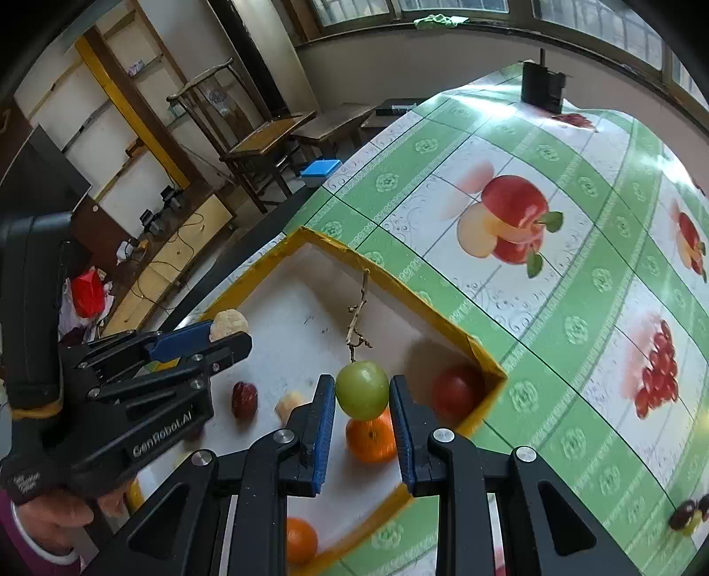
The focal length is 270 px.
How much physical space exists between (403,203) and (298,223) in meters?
0.098

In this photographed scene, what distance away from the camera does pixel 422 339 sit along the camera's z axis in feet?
0.584

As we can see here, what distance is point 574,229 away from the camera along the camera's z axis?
165 millimetres

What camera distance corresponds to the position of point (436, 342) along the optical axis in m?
0.168

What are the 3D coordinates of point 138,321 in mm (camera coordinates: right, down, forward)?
(-1358, 46, 1306)

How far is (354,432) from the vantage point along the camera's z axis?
0.142 metres

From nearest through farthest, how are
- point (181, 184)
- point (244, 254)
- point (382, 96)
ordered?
point (244, 254) → point (382, 96) → point (181, 184)

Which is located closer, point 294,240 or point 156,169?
point 294,240

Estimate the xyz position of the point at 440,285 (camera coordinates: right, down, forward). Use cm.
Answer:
(6.1, -2.1, 19.3)

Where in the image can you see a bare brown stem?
[357,310]

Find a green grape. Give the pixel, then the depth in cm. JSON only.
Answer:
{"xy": [362, 389], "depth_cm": 11.0}

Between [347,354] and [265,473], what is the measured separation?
0.130 m

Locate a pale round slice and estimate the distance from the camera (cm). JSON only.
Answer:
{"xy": [228, 324], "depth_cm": 17.2}

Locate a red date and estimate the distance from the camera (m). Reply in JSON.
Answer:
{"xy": [245, 399], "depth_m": 0.177}

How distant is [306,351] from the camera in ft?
0.648

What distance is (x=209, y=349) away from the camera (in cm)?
14.1

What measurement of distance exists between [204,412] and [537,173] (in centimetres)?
28.7

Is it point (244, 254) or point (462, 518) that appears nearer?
point (462, 518)

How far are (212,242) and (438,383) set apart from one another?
169.5cm

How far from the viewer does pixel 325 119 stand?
1.038 m

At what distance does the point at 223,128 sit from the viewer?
1.146 m
